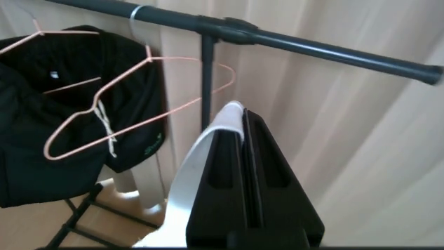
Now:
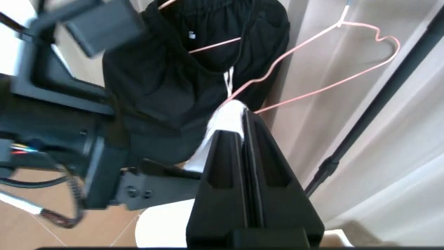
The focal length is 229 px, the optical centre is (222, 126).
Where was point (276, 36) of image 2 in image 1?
[141, 71]
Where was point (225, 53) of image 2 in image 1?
[94, 89]
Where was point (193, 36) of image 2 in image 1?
[56, 76]
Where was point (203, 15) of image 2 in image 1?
[60, 57]
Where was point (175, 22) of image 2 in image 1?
[26, 65]
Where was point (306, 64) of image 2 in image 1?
[181, 92]
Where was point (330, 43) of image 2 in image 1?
[193, 73]
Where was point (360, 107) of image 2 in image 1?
hidden
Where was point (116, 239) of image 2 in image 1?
out of view
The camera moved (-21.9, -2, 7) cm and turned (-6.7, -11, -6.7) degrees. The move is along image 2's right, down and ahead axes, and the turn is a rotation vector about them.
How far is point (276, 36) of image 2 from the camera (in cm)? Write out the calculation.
In image 1: (141, 71)
Lens distortion: small
Without the rotation = (141, 71) rotated by (6.7, 11, 6.7) degrees = (194, 38)
Disparity in x = 194 − 276 = -82 px
Pixels from centre = 194 − 222 = -28 px
Depth = (focal length × move right − pixels from centre × move ahead) ÷ disparity = (229 × (-21.9) − (-28) × 7) ÷ (-82) = (-5015.1 − (-196)) ÷ (-82) = -4819.1 ÷ (-82) = 58.8 cm
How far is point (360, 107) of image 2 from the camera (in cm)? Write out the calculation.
In image 1: hidden, so can't triangulate
Estimated depth ≈ 65.6 cm
